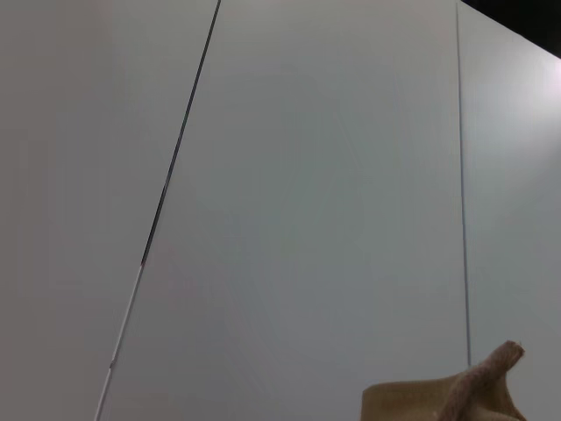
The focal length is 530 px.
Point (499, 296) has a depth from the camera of 714 mm.
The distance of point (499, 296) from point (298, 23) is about 463 mm.
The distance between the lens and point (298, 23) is 756 mm.
